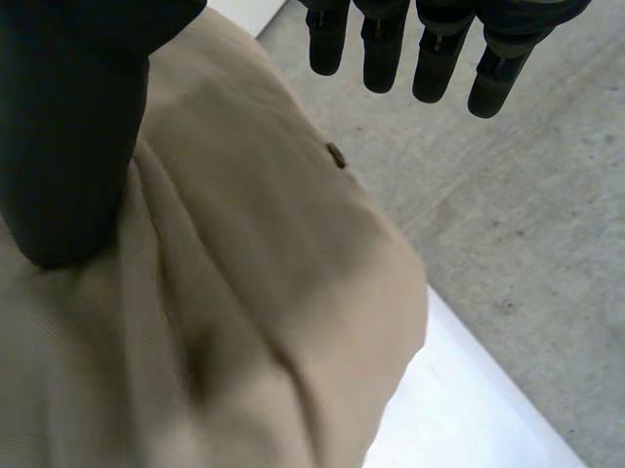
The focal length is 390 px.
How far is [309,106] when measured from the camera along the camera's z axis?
0.83 m

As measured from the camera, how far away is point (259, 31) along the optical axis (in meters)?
0.88

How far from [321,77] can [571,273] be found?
59.4cm

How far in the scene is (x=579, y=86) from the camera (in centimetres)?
60.3

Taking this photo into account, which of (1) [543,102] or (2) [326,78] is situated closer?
(1) [543,102]

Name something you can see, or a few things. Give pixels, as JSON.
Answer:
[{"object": "small button", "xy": [337, 155]}]

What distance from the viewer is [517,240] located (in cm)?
62.4

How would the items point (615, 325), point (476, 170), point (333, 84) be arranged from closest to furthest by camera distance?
1. point (615, 325)
2. point (476, 170)
3. point (333, 84)

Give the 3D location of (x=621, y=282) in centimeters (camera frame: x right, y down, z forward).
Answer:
(45.6, 7.5, 55.6)

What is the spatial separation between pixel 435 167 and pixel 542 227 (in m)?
0.20

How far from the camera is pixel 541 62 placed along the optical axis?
63.1 centimetres

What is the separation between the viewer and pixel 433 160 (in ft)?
2.29

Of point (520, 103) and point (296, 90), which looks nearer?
point (520, 103)

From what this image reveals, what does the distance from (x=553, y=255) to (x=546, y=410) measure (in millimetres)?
238

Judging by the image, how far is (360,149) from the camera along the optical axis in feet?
2.51

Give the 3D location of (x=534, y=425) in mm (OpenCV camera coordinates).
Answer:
(300, 259, 506)

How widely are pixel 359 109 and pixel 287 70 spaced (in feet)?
0.69

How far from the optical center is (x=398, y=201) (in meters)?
0.72
